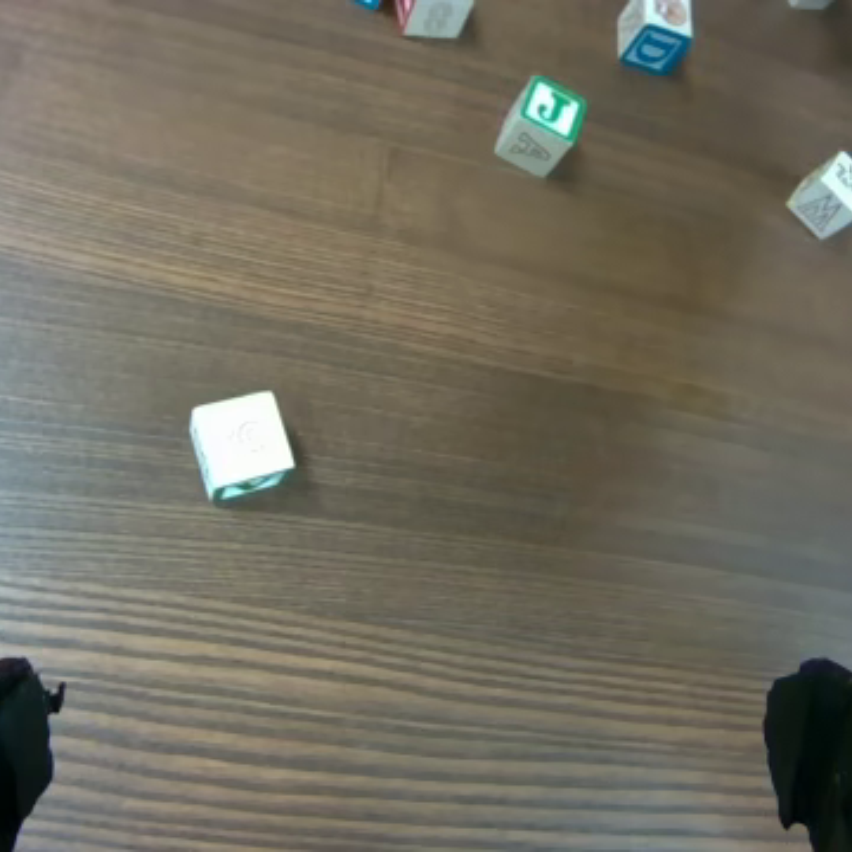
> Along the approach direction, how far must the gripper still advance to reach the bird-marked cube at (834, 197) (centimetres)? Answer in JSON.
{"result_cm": 36}
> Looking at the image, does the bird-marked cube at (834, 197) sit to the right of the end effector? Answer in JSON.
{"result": true}
